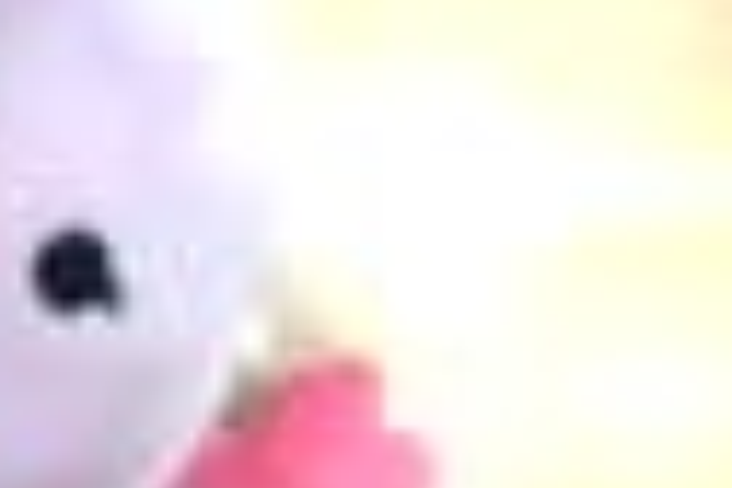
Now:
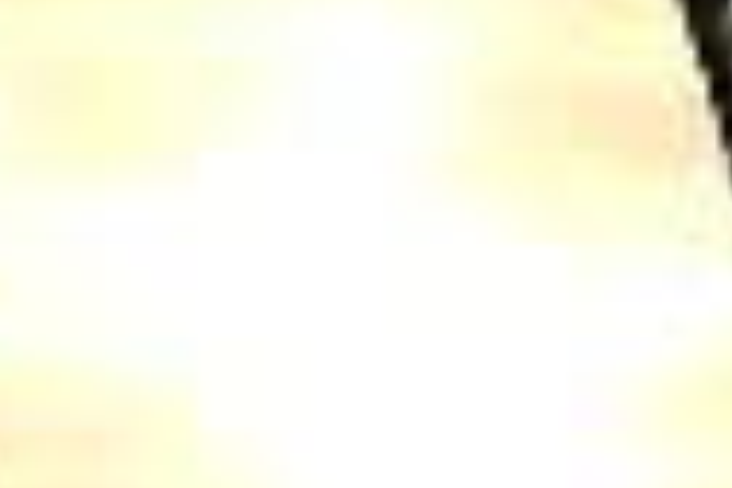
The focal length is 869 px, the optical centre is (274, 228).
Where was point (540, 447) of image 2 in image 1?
out of view
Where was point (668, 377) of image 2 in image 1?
out of view
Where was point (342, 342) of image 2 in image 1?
out of view
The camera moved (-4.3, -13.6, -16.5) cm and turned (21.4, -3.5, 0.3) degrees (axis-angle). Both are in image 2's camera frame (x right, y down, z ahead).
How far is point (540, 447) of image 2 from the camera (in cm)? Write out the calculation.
In image 1: out of view, so can't triangulate
Depth by eye ≈ 39.5 cm
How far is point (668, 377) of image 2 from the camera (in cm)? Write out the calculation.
In image 1: out of view, so can't triangulate
Depth by eye ≈ 41.3 cm
